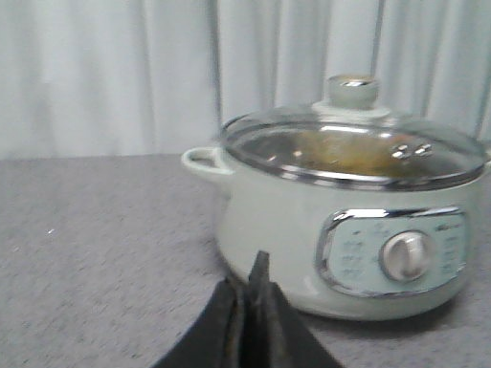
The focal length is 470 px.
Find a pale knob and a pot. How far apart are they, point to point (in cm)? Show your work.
Pale knob: at (352, 92), depth ≈ 40.7 cm
Pot: at (348, 240), depth ≈ 34.3 cm
Difference in the image plane ≈ 12.5 cm
Depth difference = 40.7 - 34.3 = 6.4 cm
Straight-line distance = √(difference in the image plane² + depth difference²) = √(12.5² + 6.4²) = 14.0 cm
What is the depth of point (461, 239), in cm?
36.6
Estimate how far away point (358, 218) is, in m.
0.339
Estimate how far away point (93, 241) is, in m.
0.525
